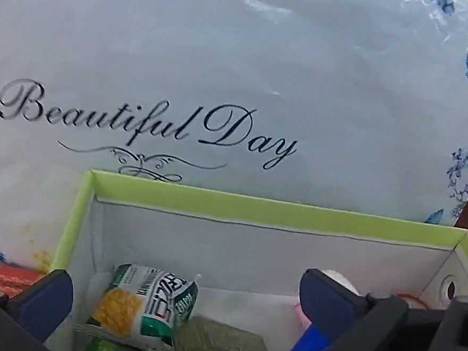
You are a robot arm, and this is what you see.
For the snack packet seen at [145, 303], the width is 5 centimeters.
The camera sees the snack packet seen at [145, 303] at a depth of 23 centimeters.
